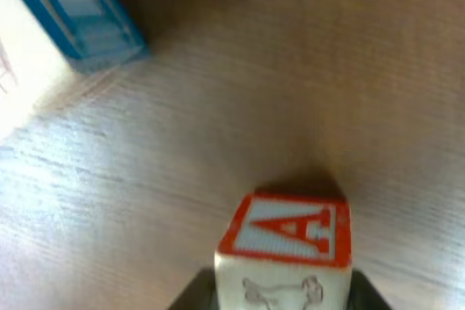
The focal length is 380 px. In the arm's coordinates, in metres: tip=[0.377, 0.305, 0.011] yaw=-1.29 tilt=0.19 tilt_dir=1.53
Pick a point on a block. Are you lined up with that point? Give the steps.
Block: at (284, 254)
Where the gripper would land: (278, 289)
Gap right in the picture ≈ 0.003 m
Gap up in the picture ≈ 0.018 m
Picture right, in the arm's axes = (cos(yaw), sin(yaw)) = (cos(-1.29), sin(-1.29)) = (0.277, -0.961)
Picture up, in the arm's axes = (-sin(yaw), cos(yaw)) = (0.961, 0.277)
Move = gap right * picture right + gap up * picture up = 0.003 * (0.277, -0.961) + 0.018 * (0.961, 0.277) = (0.018, 0.002) m
Target = tip + move = (0.377, 0.305) + (0.018, 0.002) = (0.395, 0.307) m
Length of the move = sqrt(0.018^2 + 0.002^2) = 0.018 m
Lined up (within 0.02 m)? 0.018 < 0.02, so yes
